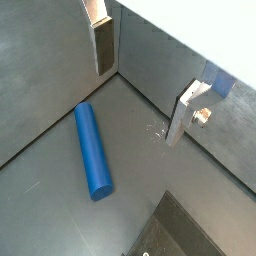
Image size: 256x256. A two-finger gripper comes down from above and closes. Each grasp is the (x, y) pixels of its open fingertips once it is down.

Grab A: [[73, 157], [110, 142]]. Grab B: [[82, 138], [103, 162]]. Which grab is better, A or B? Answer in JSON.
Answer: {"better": "A", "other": "too_narrow"}

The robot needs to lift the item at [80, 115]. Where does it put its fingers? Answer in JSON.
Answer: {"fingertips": [[77, 156], [107, 143]]}

